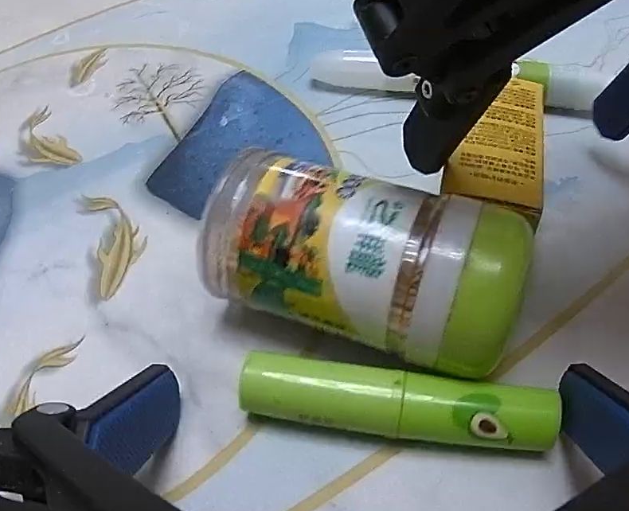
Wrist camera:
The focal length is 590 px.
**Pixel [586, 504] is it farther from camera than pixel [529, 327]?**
No

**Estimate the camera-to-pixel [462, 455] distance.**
About 147 mm

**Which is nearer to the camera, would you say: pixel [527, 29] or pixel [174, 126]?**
Pixel [527, 29]

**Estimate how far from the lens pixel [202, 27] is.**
About 294 mm

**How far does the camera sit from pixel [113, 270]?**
About 191 mm

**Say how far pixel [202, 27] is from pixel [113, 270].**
About 161 mm

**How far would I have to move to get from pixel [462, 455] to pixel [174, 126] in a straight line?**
About 171 mm

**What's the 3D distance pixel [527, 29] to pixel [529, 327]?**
About 92 mm

